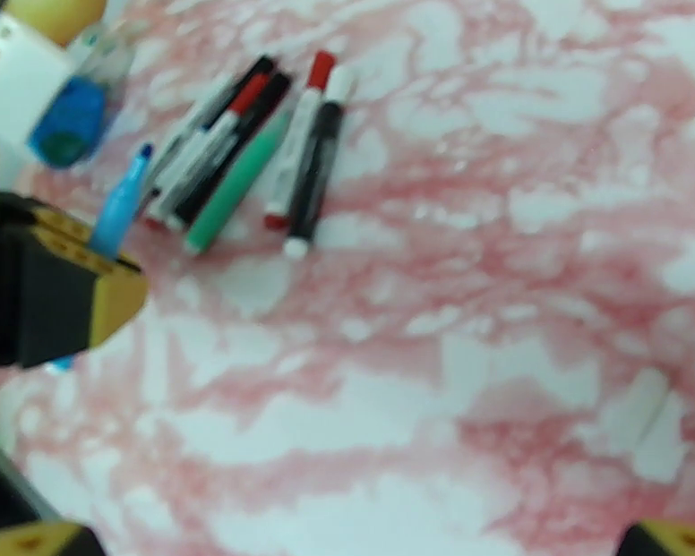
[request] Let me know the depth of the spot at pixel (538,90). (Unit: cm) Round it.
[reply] 34 cm
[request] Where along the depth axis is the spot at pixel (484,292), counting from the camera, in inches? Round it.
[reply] 12 in
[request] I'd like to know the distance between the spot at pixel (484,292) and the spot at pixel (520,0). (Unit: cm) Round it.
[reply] 22 cm
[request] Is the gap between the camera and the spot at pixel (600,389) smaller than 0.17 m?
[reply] No
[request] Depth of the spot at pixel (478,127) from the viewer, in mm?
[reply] 345 mm
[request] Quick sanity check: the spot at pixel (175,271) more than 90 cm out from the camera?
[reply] No
